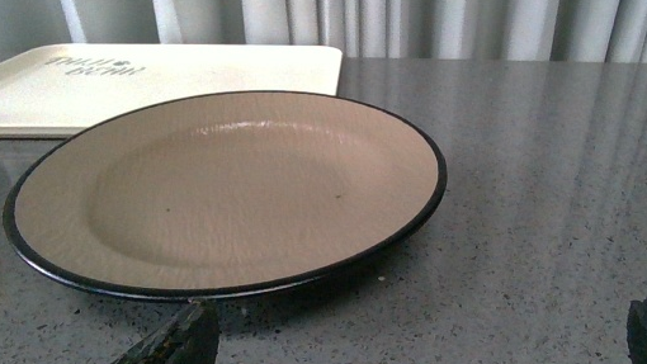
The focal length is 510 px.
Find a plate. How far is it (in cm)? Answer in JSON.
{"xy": [231, 194], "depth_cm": 30.7}
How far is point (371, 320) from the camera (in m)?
0.24
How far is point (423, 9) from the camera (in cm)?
65.6
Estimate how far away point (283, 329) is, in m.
0.24
